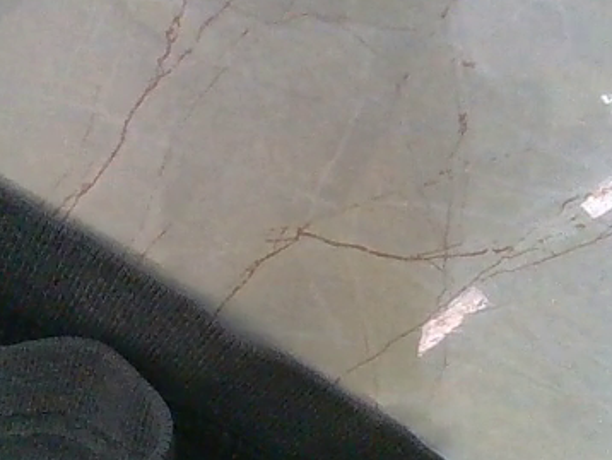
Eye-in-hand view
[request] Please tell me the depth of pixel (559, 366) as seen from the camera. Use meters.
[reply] 0.096 m, roughly.
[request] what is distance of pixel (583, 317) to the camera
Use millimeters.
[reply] It's 92 mm away.
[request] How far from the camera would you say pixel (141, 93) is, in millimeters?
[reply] Maybe 82 mm.
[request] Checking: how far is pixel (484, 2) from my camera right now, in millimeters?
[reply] 77 mm, roughly.
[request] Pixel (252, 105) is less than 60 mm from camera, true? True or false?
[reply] false
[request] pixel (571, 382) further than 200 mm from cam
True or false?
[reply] false
